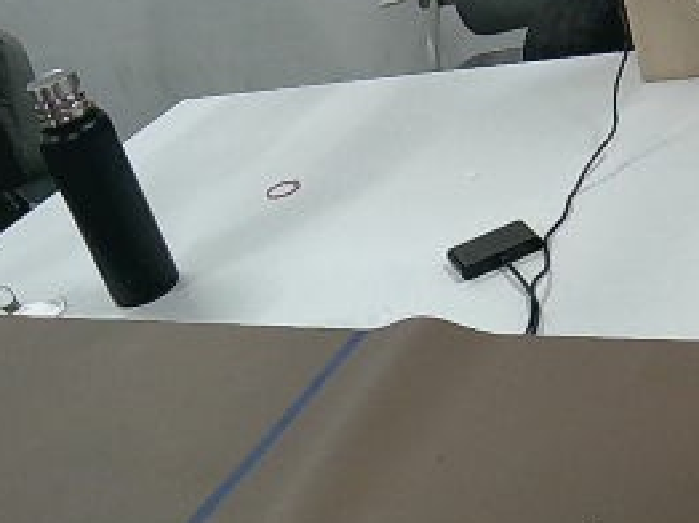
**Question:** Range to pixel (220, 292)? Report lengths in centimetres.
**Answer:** 117.7 centimetres

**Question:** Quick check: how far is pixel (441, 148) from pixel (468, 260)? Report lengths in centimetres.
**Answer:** 28.5 centimetres

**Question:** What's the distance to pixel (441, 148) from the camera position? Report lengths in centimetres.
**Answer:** 130.8 centimetres

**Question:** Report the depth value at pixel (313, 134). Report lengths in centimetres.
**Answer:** 147.9 centimetres

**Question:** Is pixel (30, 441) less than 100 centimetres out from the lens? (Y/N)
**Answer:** Y

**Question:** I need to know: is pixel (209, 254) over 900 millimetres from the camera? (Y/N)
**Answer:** Y

